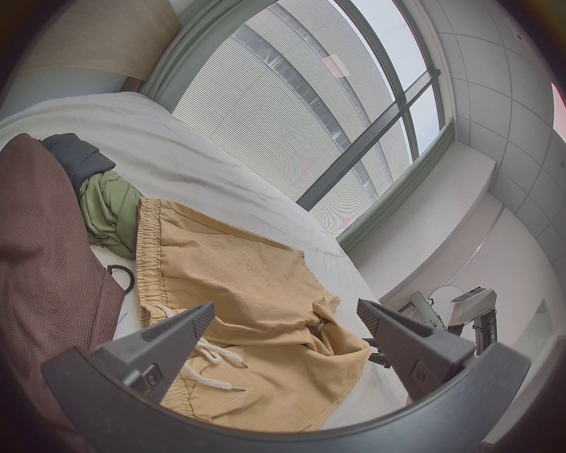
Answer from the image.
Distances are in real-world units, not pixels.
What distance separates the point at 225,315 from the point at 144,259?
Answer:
11.1 cm
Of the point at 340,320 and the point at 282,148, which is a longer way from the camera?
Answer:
the point at 282,148
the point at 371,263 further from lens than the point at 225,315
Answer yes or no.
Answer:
yes
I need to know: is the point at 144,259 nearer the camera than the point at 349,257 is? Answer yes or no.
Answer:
yes
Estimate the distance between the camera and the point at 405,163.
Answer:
159.8 cm
